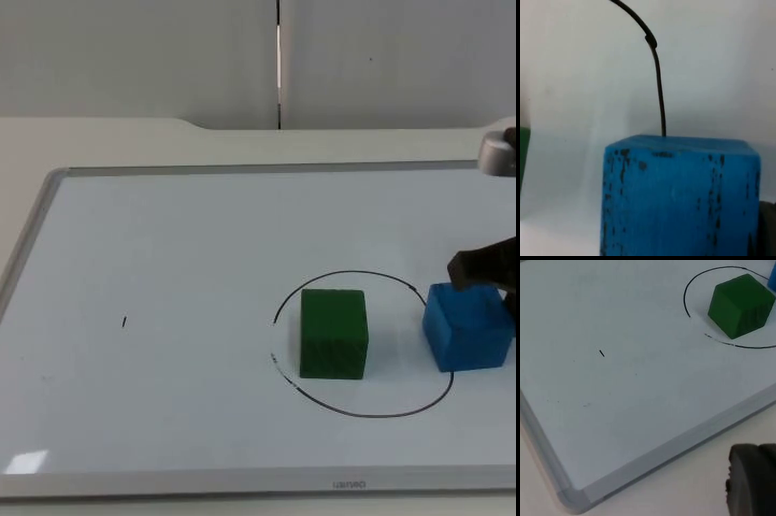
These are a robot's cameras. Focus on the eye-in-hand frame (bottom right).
* **the green cube at (740, 306) camera depth:** 18.8 inches
* **true width of the green cube at (740, 306):** 2.9 inches
